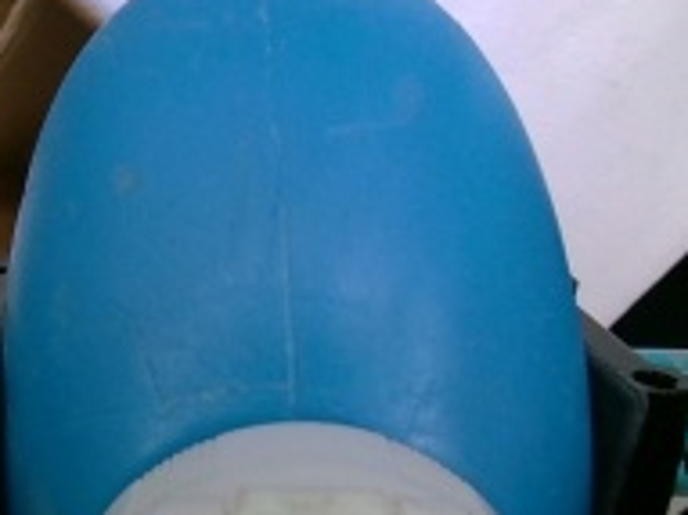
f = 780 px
<question>the depth at the spot at pixel <192, 199>? Report lengths in m. No need to be exact.</question>
<answer>0.08</answer>
<question>Please tell me the depth of the bottle at <293, 253> as seen from the camera. Report lengths in m. No need to be exact.</question>
<answer>0.08</answer>
<question>Estimate how far from the lens the spot at pixel <545, 41> is. Report lengths in m. No need to be exact.</question>
<answer>0.42</answer>
<question>How far does the bottle at <293, 253> sit from the spot at pixel <178, 282>? Report lengths in m. No need to be exact.</question>
<answer>0.01</answer>
<question>Compute the norm of the vector from the spot at pixel <174, 142> to the spot at pixel <642, 383>. Report lengths in m. No need to be exact.</question>
<answer>0.06</answer>
<question>What's the distance to the spot at pixel <178, 282> from the camera position? Report lengths in m. No need to be exact.</question>
<answer>0.07</answer>
<question>How far away from the viewer does the spot at pixel <642, 383> sit? Report lengths in m. No need to be exact.</question>
<answer>0.09</answer>
<question>Length of the straight line joining the spot at pixel <257, 408> and the spot at pixel <459, 289>? Report lengths in m. No need to be exact.</question>
<answer>0.02</answer>
